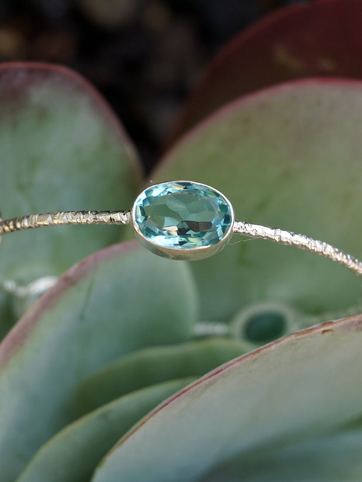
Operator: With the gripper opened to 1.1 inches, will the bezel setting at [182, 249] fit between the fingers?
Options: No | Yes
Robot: Yes
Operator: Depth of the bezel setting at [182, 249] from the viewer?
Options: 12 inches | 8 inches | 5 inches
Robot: 5 inches
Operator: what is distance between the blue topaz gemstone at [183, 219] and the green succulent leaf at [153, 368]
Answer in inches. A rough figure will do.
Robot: 1 inch
